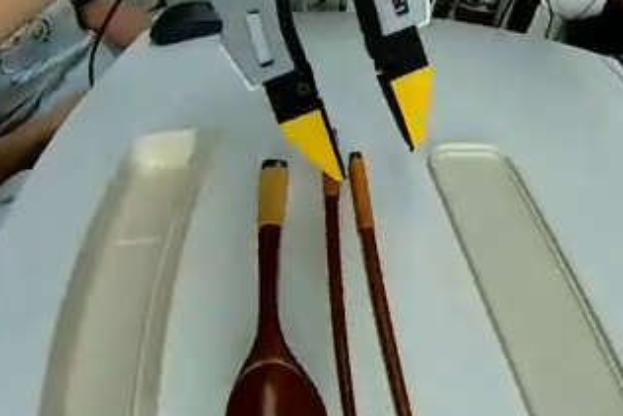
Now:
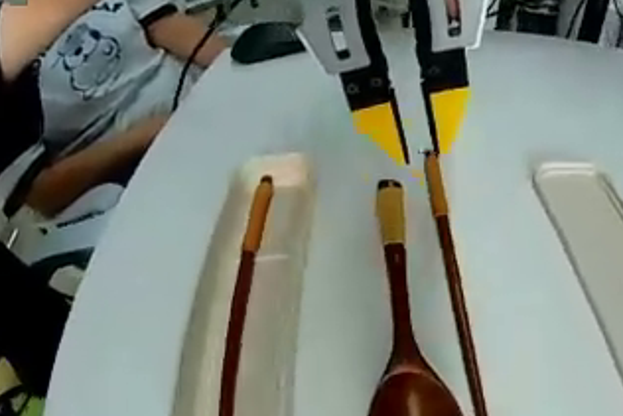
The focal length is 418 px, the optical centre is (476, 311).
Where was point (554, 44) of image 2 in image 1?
[477, 31]
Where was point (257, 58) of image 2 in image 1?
[175, 38]
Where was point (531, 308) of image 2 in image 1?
[412, 295]
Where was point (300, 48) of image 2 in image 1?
[218, 28]
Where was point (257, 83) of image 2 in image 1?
[169, 63]
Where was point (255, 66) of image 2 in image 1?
[171, 46]
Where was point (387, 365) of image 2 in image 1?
[248, 357]
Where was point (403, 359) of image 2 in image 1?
[266, 350]
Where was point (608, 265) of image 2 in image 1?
[503, 250]
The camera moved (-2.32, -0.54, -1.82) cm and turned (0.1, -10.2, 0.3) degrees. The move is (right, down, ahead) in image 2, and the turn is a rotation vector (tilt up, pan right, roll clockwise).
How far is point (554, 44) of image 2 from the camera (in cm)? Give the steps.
In image 1: (477, 31)
Lens distortion: too large to triangulate
Estimated depth ≈ 40.8 cm
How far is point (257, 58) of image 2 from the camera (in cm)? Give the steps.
In image 1: (175, 38)
Lens distortion: too large to triangulate
Estimated depth ≈ 32.9 cm
